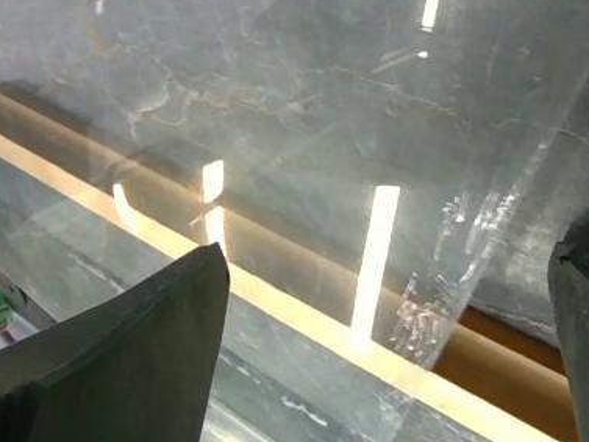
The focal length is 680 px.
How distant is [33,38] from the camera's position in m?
0.256

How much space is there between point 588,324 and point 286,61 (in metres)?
0.098

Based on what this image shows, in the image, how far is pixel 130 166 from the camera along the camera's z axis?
25.7 centimetres

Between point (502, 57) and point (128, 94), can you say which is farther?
point (128, 94)

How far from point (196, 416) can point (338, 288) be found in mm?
89

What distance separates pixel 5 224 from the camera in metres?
0.402

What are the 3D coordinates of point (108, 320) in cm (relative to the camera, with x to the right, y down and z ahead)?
(-2.6, 1.4, 10.4)

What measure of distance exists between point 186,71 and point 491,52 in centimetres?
10.3

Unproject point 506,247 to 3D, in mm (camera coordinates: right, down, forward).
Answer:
(51, 6, 156)

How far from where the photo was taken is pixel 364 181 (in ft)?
0.581

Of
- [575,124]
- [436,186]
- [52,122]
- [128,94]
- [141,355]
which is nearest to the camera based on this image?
[141,355]

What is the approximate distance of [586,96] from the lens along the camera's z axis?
12.0 centimetres

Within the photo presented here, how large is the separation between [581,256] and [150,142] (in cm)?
16.0

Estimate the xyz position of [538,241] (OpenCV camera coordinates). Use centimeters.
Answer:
(5.5, 0.5, 14.8)

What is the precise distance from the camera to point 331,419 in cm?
27.1

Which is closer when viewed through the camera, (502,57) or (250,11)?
(502,57)

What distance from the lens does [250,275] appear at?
0.247 meters

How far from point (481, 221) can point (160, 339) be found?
0.266ft

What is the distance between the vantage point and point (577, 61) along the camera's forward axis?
0.117 meters

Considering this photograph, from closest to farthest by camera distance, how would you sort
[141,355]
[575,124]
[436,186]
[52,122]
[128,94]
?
[141,355] < [575,124] < [436,186] < [128,94] < [52,122]

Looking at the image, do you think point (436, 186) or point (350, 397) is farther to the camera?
point (350, 397)

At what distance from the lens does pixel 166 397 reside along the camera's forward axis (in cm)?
11.5

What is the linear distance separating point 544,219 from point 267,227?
0.101 m
